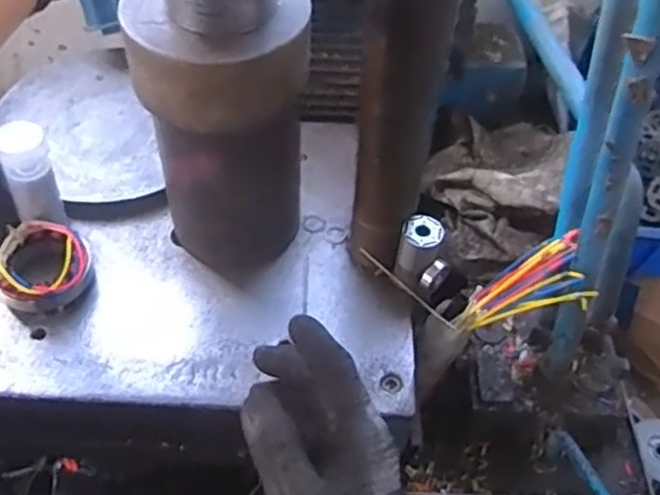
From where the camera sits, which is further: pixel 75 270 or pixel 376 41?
pixel 75 270

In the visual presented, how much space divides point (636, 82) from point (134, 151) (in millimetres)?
511

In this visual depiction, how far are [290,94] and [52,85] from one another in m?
0.410

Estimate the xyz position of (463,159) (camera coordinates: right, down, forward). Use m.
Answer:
(0.193, -0.127, 1.021)

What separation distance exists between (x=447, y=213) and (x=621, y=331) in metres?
0.411

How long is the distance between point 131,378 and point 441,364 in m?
0.313

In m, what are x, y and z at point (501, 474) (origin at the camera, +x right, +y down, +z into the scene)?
(0.189, 0.250, 0.776)

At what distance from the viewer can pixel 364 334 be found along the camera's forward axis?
66.1cm

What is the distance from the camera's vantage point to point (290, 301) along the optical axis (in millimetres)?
682

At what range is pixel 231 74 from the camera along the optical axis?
1.709 ft

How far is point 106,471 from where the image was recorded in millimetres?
923

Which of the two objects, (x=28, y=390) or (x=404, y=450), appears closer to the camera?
(x=28, y=390)

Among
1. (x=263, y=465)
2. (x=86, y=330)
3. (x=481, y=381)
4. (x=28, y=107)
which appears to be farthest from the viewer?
(x=28, y=107)

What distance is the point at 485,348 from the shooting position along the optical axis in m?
0.754

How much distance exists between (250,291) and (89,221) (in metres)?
0.186

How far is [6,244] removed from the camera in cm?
66.3

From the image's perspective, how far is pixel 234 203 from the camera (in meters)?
0.655

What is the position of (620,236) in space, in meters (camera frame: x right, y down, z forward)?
(0.277, -0.010, 0.670)

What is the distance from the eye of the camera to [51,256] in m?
0.683

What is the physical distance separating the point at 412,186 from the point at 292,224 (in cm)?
14.6

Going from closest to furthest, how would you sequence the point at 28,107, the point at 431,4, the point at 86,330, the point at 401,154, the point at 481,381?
the point at 431,4, the point at 401,154, the point at 86,330, the point at 481,381, the point at 28,107

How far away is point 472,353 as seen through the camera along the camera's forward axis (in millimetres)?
752

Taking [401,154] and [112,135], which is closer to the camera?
[401,154]
